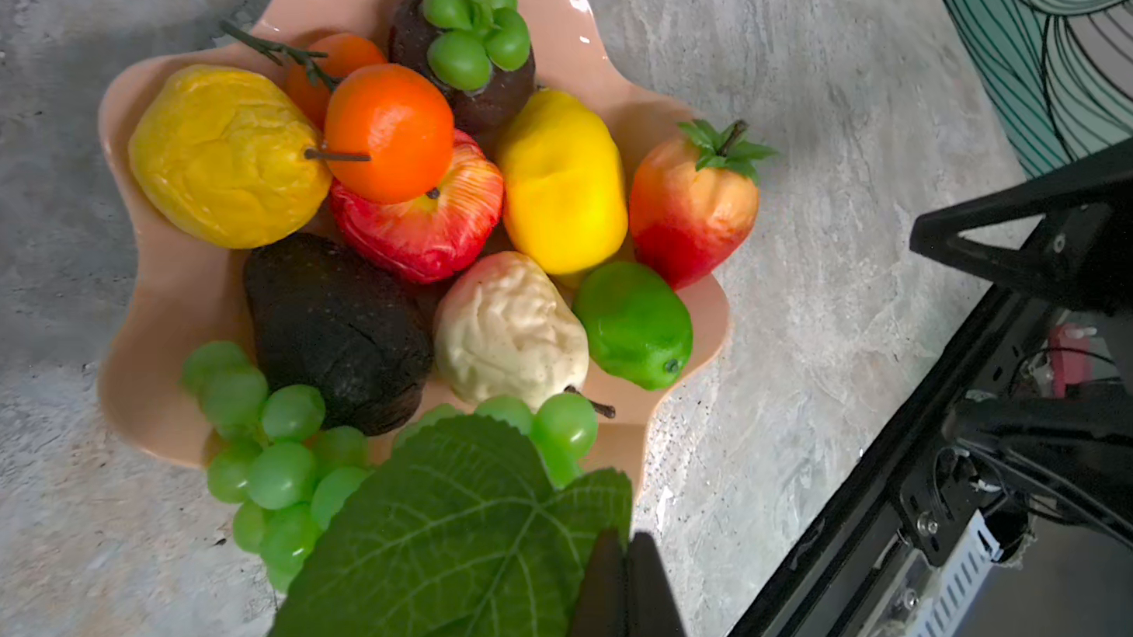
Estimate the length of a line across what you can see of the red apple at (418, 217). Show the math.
Real span ≈ 6.3 cm
Endpoints: (352, 246), (503, 181)
Apparent span = √((503 - 352)² + (246 - 181)²) = 164 px
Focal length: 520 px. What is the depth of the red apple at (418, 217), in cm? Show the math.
Depth = focal length × real span / apparent span = 520 × 6.3 / 164 = 20.0 cm
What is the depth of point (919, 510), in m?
0.381
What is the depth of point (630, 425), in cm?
25.2
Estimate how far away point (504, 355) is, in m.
0.202
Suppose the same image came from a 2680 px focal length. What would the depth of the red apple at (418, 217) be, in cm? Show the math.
Depth = focal length × real span / apparent span = 2680 × 6.3 / 164 = 103.0 cm
